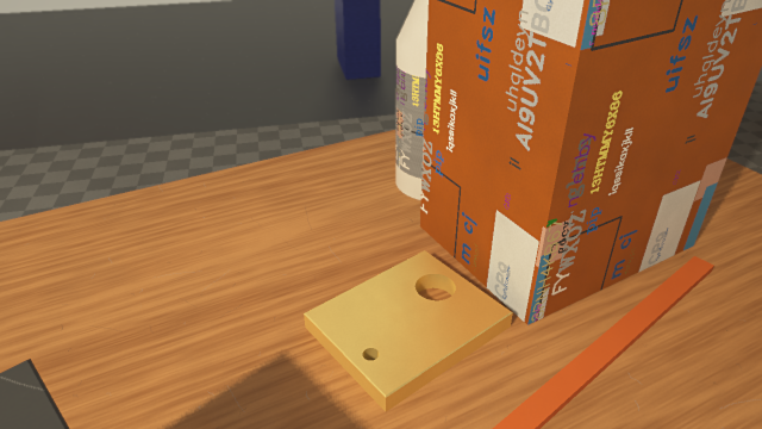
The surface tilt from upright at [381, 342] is 90°.
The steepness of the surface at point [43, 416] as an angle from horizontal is 0°.
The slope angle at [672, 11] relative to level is 90°.
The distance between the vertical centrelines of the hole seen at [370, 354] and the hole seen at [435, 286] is 5.0 cm.
